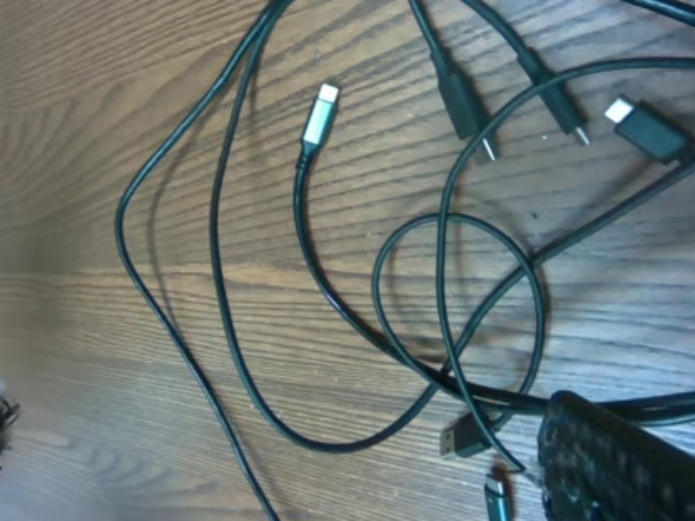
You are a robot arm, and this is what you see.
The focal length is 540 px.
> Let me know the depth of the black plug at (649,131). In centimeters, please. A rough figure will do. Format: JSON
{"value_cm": 18}
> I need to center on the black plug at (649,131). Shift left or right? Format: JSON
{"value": "right"}
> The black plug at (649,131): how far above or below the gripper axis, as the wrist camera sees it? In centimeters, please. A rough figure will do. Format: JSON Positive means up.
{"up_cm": 2}
